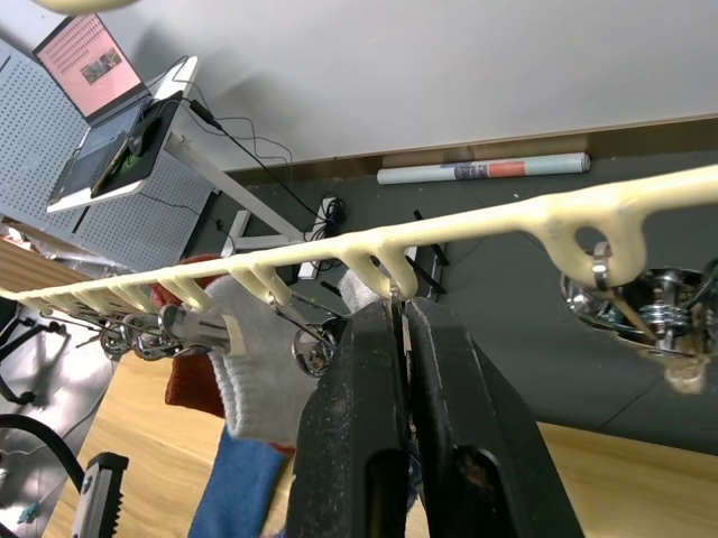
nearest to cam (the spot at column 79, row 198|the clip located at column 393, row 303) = clip located at column 393, row 303
